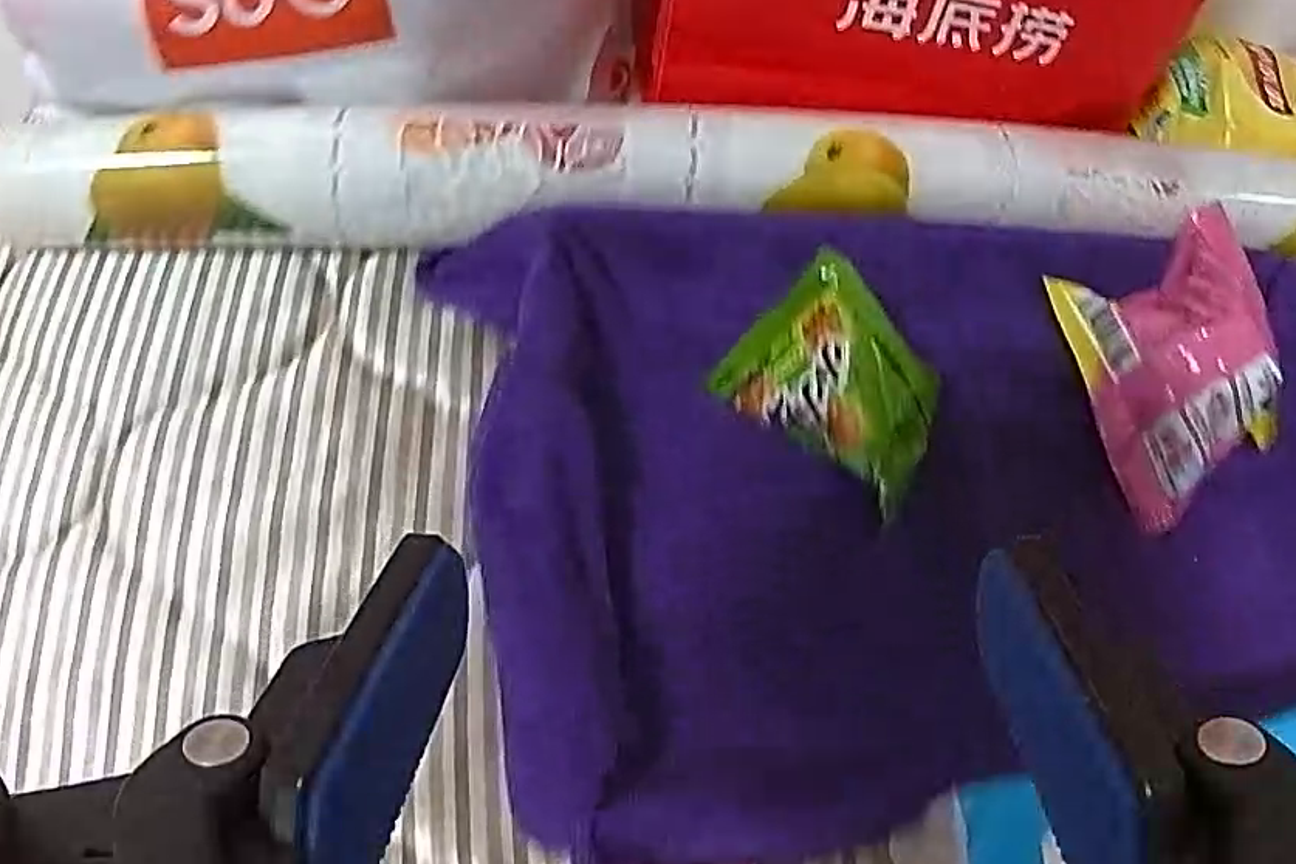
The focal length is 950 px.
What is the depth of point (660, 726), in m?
0.251
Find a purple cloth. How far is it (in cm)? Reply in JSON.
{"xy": [740, 627], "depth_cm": 27.8}
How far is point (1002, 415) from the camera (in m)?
0.345
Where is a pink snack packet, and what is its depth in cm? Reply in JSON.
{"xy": [1182, 387], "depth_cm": 31.8}
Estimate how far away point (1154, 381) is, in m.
0.325
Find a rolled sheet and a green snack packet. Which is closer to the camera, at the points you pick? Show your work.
Rolled sheet: pixel (740, 178), depth: about 33.0 cm
Green snack packet: pixel (829, 380), depth: about 29.4 cm
Comparison: 29.4 < 33.0
Answer: green snack packet
